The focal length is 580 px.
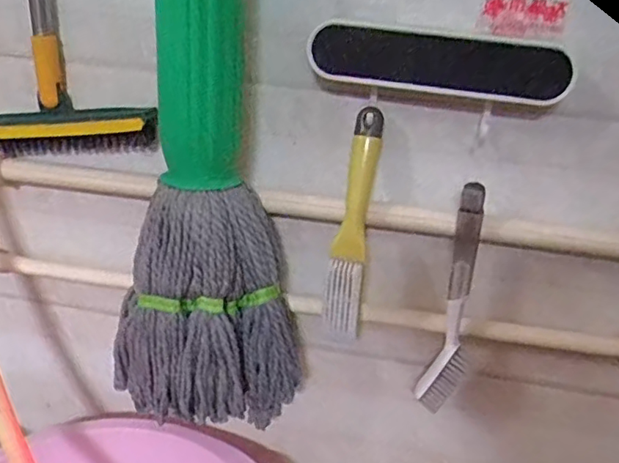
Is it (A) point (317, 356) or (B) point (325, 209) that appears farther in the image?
(A) point (317, 356)

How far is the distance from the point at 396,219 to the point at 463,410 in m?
0.265

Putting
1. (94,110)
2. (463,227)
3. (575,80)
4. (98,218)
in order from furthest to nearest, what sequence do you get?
(98,218) → (94,110) → (463,227) → (575,80)

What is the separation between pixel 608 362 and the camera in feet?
1.995

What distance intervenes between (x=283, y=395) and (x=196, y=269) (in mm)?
176

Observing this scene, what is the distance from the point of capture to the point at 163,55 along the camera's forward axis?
1.608 ft

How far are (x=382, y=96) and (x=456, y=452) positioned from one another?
0.442 metres

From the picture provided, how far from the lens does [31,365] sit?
771mm

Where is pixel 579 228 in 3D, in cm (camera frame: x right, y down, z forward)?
(26.7, -0.3, 56.9)

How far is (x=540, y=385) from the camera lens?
65.4 centimetres

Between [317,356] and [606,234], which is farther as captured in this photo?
[317,356]

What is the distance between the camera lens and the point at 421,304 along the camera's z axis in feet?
2.055

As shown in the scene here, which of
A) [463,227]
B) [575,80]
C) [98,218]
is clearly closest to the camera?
[575,80]

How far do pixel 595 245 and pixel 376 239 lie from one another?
0.702ft

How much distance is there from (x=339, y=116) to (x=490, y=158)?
0.504ft

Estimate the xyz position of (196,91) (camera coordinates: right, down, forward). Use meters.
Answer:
(-0.094, -0.117, 0.479)

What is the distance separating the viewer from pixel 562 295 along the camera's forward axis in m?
0.637

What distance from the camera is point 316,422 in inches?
28.39

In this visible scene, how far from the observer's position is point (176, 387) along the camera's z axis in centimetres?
57.3

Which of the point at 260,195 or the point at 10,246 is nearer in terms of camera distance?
the point at 260,195

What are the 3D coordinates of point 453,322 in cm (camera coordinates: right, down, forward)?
(14.4, 9.1, 57.5)

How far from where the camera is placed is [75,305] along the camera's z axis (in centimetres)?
72.3

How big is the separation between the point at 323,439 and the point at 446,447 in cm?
15.2
